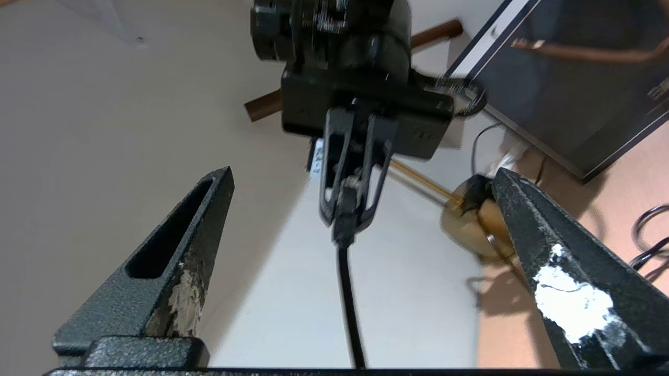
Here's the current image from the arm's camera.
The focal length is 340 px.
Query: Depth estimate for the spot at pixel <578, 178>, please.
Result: Approx. 20.3 inches
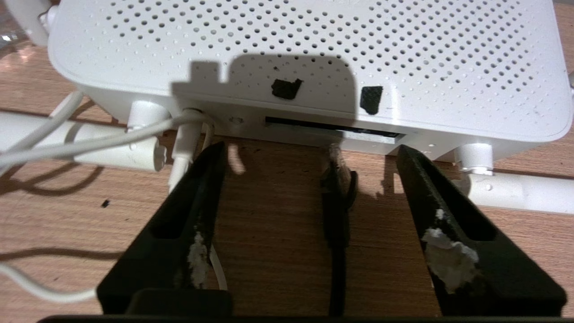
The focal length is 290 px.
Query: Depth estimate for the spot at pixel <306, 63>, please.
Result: Approx. 4.1 inches
